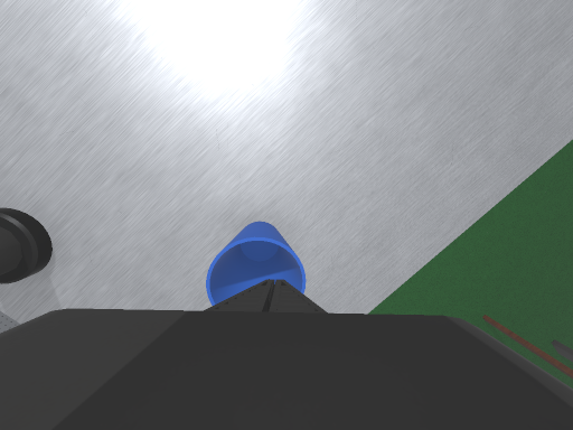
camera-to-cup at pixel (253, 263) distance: 28.0 cm
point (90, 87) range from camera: 23.3 cm
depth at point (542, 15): 26.9 cm
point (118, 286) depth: 27.9 cm
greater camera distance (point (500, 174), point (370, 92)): point (500, 174)
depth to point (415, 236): 31.2 cm
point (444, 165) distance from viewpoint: 29.5 cm
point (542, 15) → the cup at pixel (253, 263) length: 50.1 cm
